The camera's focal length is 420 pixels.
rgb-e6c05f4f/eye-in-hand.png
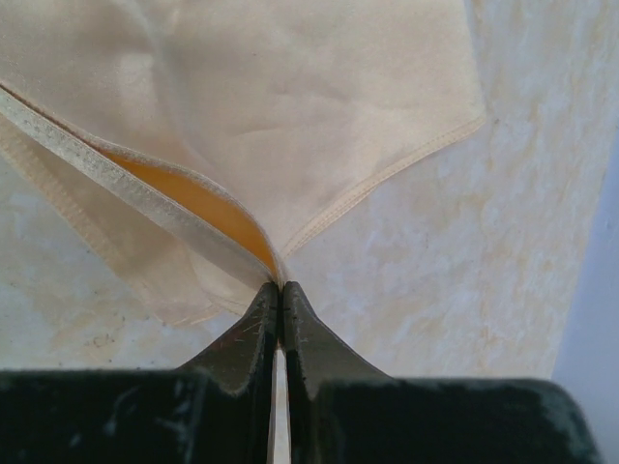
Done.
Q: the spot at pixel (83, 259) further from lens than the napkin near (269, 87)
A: No.
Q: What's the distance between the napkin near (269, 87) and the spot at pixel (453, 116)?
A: 13.8 cm.
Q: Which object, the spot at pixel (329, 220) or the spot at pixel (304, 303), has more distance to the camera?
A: The spot at pixel (329, 220).
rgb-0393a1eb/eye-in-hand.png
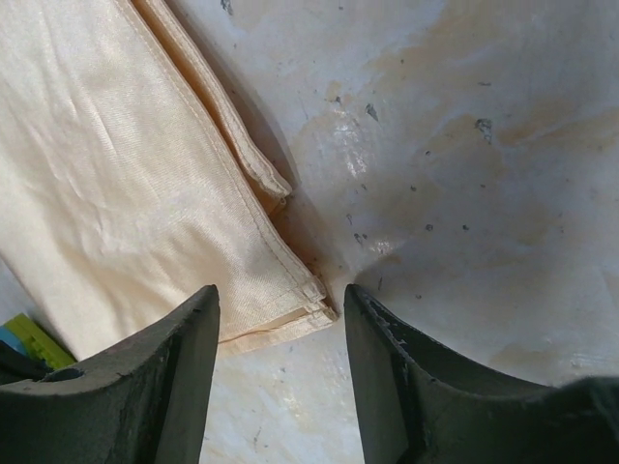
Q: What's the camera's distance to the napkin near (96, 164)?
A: 19.7 cm.
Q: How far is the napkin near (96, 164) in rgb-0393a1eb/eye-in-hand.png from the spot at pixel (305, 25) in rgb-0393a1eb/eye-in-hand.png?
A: 13.2 cm.
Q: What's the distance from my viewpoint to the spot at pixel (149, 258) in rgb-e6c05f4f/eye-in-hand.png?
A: 18.8 cm.
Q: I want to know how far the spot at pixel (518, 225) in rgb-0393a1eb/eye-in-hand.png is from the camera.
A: 10.8 cm.
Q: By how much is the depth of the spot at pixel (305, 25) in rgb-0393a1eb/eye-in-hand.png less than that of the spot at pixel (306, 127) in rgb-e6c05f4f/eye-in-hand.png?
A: 10.4 cm.
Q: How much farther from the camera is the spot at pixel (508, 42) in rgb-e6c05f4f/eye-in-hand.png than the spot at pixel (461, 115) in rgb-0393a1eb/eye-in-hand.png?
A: 18.5 cm.
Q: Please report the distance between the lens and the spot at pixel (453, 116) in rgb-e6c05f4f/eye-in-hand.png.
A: 28.0 cm.
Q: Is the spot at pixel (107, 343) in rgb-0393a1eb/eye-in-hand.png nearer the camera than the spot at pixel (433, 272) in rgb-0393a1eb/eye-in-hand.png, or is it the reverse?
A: The spot at pixel (433, 272) in rgb-0393a1eb/eye-in-hand.png.
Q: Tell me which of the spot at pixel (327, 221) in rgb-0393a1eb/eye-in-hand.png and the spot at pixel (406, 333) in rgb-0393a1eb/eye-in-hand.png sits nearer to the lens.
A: The spot at pixel (406, 333) in rgb-0393a1eb/eye-in-hand.png.
